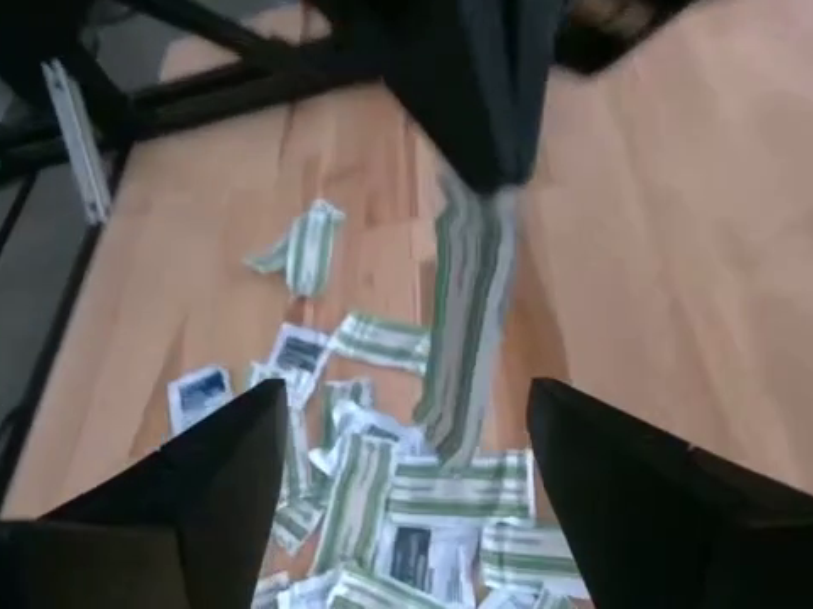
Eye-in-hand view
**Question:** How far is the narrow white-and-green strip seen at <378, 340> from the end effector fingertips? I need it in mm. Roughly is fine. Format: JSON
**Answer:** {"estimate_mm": 267}

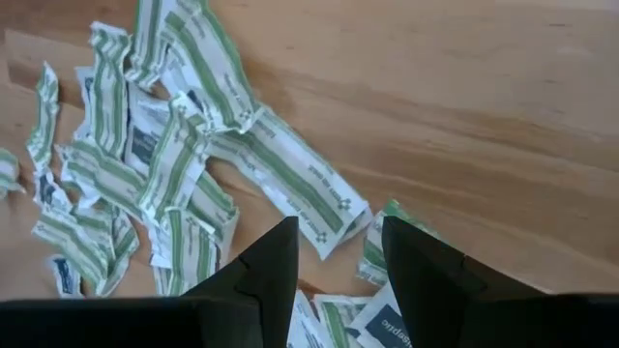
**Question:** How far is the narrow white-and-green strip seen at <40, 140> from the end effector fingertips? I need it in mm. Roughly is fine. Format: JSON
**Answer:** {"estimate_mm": 299}

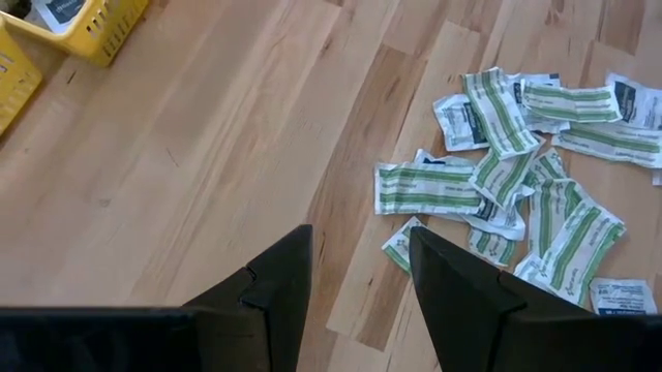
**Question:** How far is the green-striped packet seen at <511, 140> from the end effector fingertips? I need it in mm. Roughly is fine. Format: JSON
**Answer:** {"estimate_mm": 212}

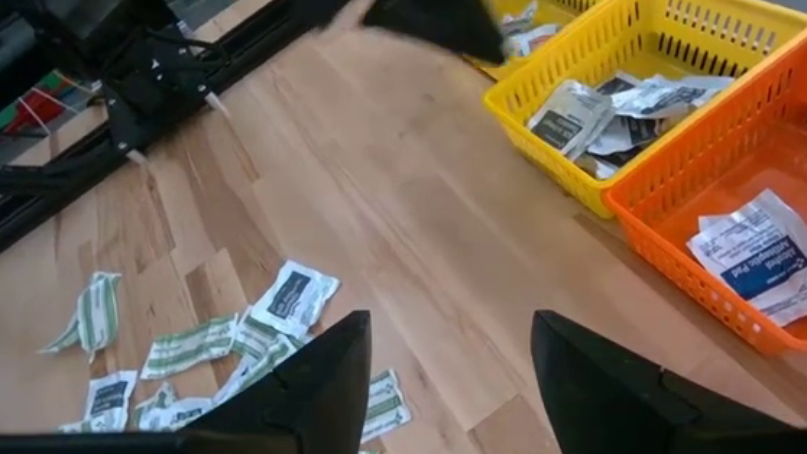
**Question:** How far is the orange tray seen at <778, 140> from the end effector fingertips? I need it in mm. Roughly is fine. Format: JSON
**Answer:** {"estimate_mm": 283}

